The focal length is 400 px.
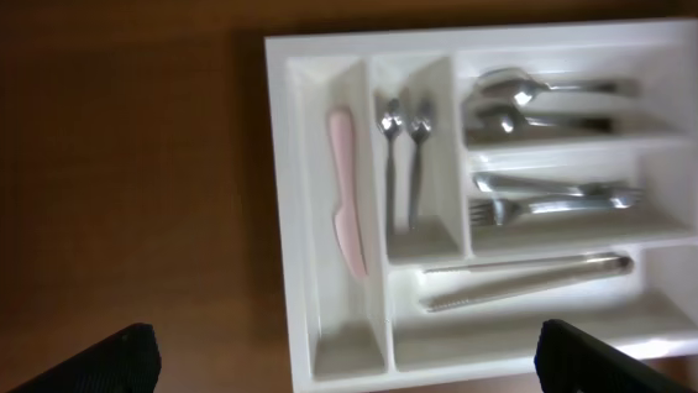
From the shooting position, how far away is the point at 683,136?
15.58 inches

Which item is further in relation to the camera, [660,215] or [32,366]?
[660,215]

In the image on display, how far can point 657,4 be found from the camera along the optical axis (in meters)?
0.444

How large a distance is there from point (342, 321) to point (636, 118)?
1.272 feet

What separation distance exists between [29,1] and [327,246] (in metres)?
0.380

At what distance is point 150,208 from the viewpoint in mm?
402

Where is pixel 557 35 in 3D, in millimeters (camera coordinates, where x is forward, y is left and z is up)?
(382, -200, 154)

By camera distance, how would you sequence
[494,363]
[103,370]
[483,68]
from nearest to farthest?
1. [103,370]
2. [494,363]
3. [483,68]

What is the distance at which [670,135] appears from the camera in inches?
15.67

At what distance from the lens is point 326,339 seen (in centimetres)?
41.5

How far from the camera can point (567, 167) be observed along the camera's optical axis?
43.4 cm

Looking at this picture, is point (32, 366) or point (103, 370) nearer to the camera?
point (103, 370)

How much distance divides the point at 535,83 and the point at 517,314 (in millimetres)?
248

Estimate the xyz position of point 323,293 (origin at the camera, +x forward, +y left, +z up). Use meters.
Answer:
(0.417, 0.027, -0.101)

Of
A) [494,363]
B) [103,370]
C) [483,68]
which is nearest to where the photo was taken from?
[103,370]

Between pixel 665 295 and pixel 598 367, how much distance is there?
474mm

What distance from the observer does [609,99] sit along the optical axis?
0.432 meters

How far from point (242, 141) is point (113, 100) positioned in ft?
0.439

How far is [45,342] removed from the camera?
39.4 cm

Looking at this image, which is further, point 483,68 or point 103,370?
point 483,68

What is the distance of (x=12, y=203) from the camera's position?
1.286 ft

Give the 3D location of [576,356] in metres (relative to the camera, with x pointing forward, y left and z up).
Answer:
(0.079, -0.046, -0.032)

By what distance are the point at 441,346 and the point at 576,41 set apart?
32.8 cm
